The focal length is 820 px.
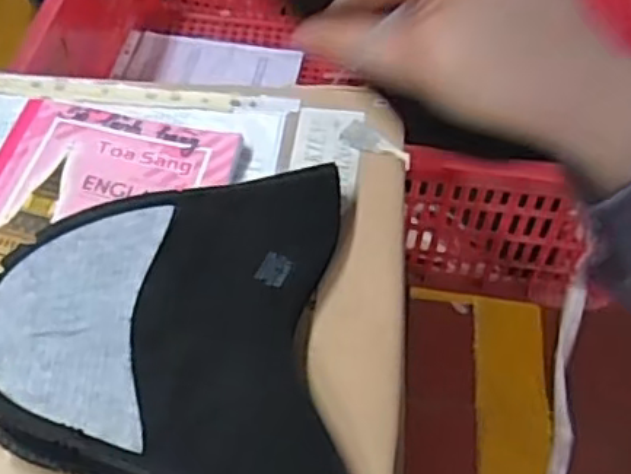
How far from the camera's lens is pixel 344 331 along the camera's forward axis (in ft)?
1.710

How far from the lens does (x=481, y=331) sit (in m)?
1.241

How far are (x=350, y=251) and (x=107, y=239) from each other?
161 mm

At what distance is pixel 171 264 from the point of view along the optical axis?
50.8 cm

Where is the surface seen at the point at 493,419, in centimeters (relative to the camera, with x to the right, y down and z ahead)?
(25.5, 26.4, 120.8)

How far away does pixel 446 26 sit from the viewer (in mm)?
305

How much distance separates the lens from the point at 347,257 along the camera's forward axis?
553 mm

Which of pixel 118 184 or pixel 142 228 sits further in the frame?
pixel 118 184

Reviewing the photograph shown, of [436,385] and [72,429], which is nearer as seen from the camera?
[72,429]

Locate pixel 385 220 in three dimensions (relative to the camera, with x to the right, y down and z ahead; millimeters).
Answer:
(47, -11, 570)

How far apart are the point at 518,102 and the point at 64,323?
282 millimetres

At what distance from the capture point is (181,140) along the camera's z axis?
58.9 cm

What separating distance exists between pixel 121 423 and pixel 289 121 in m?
0.277

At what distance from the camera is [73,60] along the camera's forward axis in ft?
3.473

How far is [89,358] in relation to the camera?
17.87 inches

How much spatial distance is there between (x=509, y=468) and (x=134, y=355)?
85.8cm

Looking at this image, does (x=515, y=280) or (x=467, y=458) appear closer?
(x=515, y=280)

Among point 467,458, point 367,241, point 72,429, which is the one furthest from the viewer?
point 467,458

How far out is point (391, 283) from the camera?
54.4cm

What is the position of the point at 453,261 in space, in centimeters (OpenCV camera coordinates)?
(13.3, 2.4, 81.0)

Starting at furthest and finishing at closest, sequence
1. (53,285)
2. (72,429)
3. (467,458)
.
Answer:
(467,458)
(53,285)
(72,429)

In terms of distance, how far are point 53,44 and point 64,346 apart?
27.42 inches

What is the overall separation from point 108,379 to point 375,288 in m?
0.185
